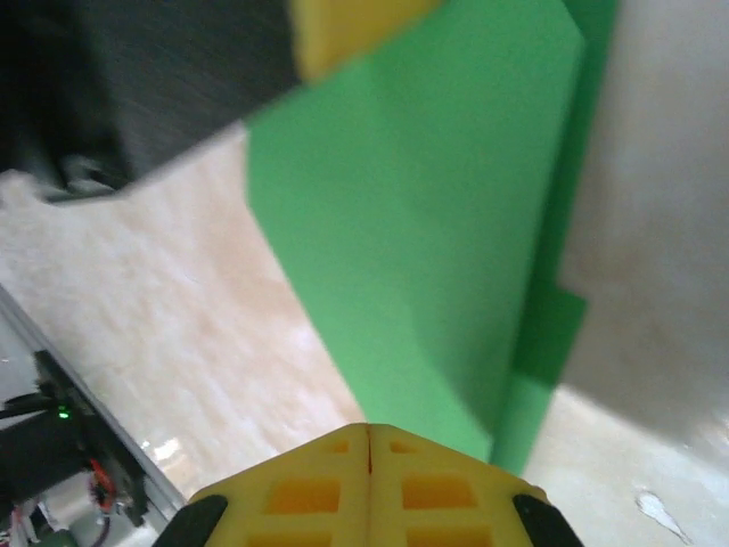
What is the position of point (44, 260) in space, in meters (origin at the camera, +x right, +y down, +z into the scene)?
(-0.249, -0.014, 0.345)

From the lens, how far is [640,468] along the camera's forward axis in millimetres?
94

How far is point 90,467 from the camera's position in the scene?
38.4 cm

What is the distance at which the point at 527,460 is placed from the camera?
11.2 cm

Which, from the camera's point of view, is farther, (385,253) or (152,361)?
(152,361)

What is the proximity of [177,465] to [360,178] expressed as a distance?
24.7 cm

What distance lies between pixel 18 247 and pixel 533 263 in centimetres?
44.9

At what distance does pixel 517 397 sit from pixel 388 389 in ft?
0.14

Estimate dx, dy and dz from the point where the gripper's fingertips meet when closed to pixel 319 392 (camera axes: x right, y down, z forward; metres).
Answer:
(-0.017, 0.006, 0.067)

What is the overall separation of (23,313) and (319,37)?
0.52 meters

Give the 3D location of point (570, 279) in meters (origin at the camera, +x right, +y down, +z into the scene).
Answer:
(0.043, 0.000, 0.092)

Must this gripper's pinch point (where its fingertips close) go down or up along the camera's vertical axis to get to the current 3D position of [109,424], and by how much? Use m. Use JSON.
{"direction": "down", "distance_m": 0.083}

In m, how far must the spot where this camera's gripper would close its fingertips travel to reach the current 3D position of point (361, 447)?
0.01

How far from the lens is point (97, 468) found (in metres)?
0.38

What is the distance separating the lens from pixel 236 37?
0.224 feet

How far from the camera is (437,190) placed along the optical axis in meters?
0.11

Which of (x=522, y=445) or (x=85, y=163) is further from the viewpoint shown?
(x=522, y=445)

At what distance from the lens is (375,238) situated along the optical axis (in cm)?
12.3

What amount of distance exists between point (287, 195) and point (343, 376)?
0.203 ft

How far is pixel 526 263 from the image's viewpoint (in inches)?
3.83

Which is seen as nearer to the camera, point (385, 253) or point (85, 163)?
point (85, 163)

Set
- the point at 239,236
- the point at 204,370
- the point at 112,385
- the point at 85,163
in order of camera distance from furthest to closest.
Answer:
1. the point at 112,385
2. the point at 204,370
3. the point at 239,236
4. the point at 85,163

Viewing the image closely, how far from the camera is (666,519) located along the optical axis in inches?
3.67

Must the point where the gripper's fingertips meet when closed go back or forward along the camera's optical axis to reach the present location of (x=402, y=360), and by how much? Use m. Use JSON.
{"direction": "forward", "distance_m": 0.036}

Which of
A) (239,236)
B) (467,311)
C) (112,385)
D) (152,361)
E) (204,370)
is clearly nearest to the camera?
(467,311)

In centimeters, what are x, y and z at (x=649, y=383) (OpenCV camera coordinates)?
(5.7, 2.1, 8.8)

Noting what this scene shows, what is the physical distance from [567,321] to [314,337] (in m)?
0.08
